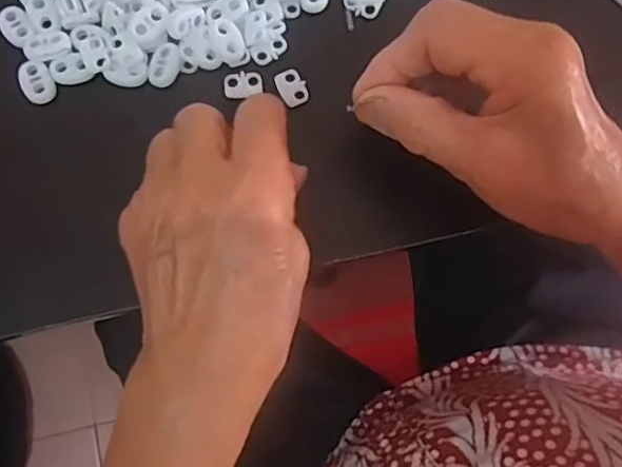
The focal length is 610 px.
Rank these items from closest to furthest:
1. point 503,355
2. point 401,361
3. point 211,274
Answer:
point 211,274, point 503,355, point 401,361

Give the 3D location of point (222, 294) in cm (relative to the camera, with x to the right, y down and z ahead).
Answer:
(-3.2, 2.1, 21.5)

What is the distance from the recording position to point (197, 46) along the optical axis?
29.4 cm

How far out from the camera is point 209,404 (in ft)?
0.710

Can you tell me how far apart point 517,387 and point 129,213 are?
9.70 inches

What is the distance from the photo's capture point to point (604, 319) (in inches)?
17.85

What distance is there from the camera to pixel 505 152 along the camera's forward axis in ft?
0.739

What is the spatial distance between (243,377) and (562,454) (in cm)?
17.8

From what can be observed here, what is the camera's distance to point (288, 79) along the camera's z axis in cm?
30.0

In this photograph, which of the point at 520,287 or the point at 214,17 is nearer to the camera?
the point at 214,17

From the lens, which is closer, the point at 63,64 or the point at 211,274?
the point at 211,274

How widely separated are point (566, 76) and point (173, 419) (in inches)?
7.20

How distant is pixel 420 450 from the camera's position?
33.9cm

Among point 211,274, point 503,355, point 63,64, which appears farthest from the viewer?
point 503,355

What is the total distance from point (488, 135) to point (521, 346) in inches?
10.29

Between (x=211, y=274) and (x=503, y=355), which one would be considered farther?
(x=503, y=355)

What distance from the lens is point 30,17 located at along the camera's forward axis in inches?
11.53

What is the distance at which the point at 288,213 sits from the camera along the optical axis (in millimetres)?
220

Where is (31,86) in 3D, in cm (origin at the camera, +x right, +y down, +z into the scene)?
(-13.6, -7.2, 28.7)

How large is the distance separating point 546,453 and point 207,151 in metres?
0.221

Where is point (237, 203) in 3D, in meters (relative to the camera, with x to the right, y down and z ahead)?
(-0.026, -0.011, 0.208)

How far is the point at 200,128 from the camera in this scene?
238 millimetres

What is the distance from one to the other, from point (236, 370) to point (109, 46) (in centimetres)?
17.5
